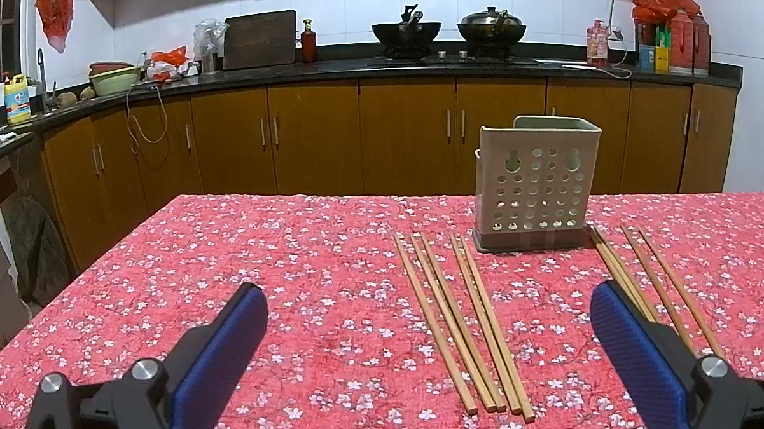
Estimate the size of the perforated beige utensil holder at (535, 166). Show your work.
Actual size ≈ 15.6 cm
Edges: (536, 250), (538, 116)
Size in pixels = √((538 - 536)² + (250 - 116)²) = 134 px
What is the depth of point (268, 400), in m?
0.228
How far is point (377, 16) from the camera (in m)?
1.916
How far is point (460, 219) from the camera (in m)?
0.517
